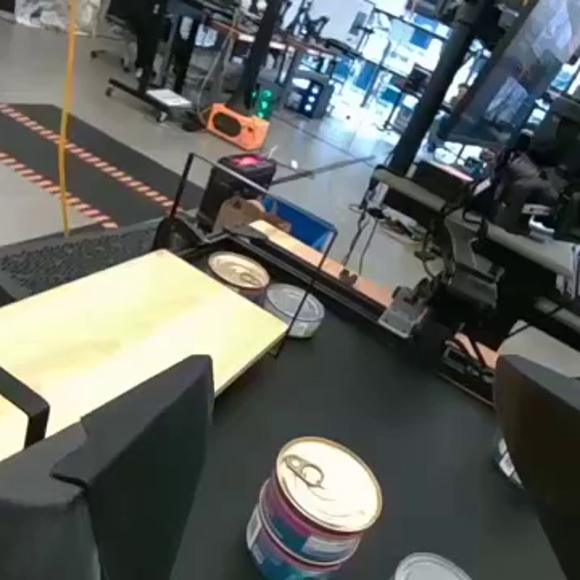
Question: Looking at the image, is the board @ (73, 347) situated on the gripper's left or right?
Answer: left

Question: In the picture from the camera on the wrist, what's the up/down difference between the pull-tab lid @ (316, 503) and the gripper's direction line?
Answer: down: 21.2 centimeters

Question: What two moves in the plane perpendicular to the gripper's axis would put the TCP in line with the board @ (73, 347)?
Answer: left: 21.4 centimeters / down: 14.6 centimeters

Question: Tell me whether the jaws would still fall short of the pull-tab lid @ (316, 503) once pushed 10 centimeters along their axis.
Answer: yes

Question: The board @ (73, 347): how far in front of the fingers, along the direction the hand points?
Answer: 32.0 centimeters

